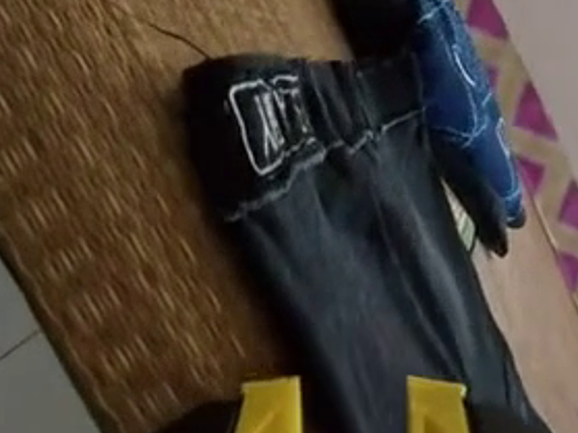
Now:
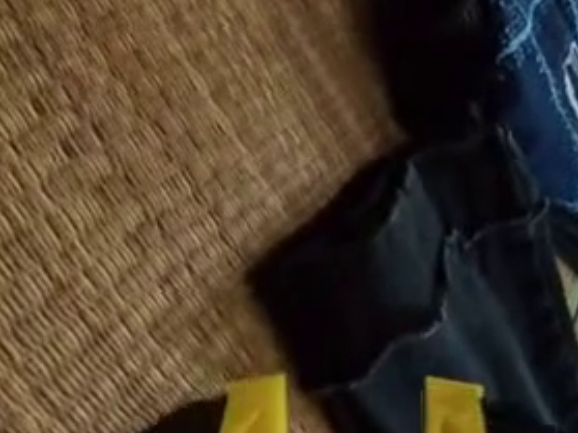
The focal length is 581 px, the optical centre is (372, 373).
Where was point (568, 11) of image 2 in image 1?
[451, 32]
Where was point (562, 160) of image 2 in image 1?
[460, 106]
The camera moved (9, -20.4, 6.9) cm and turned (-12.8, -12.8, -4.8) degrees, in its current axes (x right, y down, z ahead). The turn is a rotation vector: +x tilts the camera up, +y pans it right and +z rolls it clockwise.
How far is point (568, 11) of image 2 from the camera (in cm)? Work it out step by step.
In image 1: (451, 32)
Lens distortion: too large to triangulate
Depth: about 36.8 cm
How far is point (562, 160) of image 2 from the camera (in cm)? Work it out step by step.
In image 1: (460, 106)
Lens distortion: too large to triangulate
Depth: about 33.1 cm
